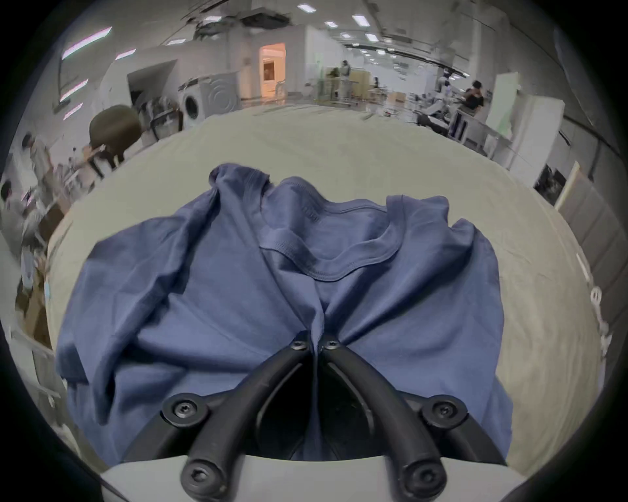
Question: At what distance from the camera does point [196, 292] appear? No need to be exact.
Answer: ~121 mm

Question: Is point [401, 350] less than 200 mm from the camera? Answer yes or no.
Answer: Yes

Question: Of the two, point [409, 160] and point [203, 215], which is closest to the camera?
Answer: Point [203, 215]

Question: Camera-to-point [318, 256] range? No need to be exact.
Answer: ~140 mm

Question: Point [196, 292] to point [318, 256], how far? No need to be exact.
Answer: ~98 mm

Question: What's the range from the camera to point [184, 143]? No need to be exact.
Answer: ~375 mm

